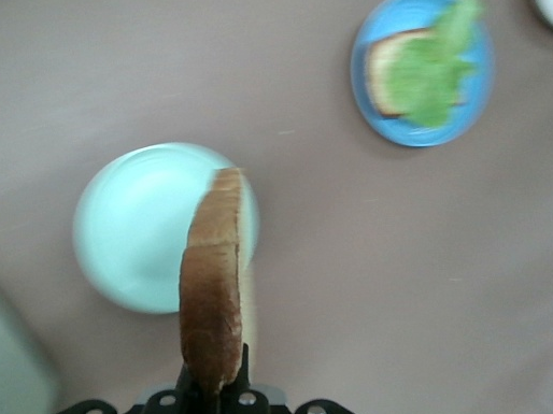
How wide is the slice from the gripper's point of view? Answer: Something like 1.9 cm.
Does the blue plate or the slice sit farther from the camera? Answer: My answer is the blue plate.
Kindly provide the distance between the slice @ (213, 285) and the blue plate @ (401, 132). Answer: It comes to 48.9 cm.
